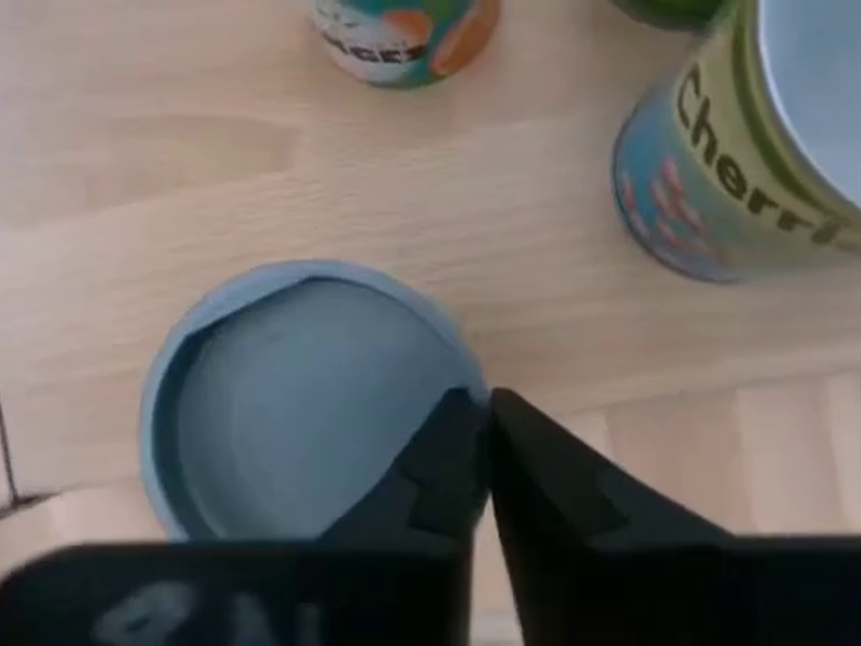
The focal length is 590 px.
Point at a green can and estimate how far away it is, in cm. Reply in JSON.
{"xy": [400, 42], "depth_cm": 15.5}
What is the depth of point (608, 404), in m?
0.182
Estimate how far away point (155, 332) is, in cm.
19.5
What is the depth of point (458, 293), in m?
0.186
